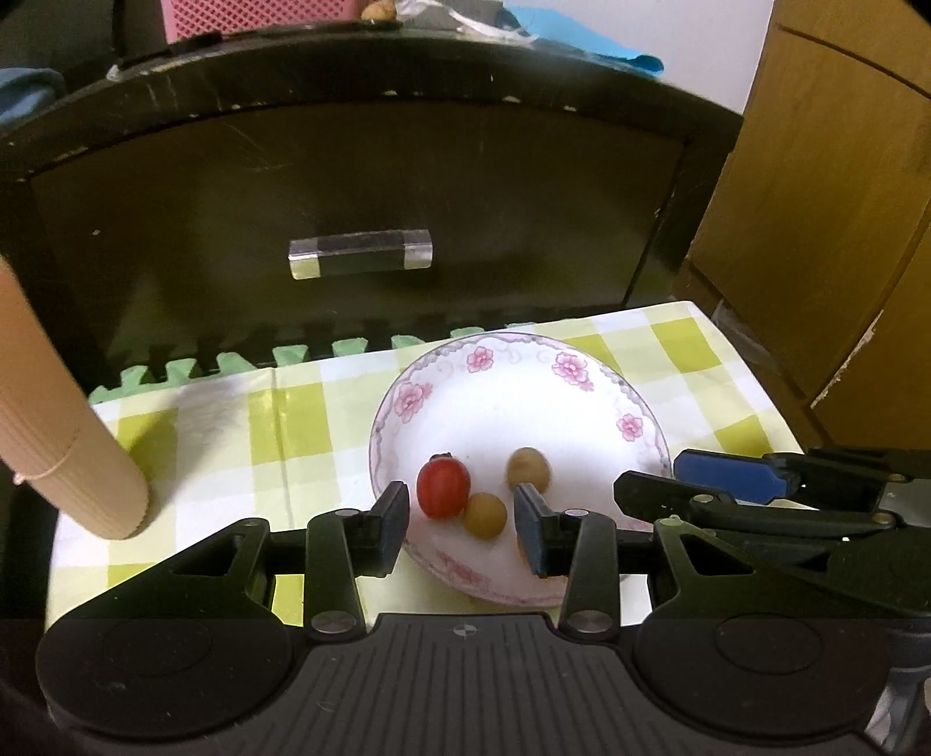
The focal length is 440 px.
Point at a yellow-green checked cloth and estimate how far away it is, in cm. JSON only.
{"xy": [291, 419], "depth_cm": 27.5}
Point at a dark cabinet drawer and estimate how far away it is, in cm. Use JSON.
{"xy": [361, 192], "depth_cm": 23.7}
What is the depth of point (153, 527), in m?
0.212
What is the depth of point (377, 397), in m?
0.294
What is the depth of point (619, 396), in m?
0.283
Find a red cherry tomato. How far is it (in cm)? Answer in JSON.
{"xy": [444, 487], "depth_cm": 22.8}
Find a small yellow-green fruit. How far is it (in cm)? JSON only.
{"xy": [484, 513], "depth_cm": 22.7}
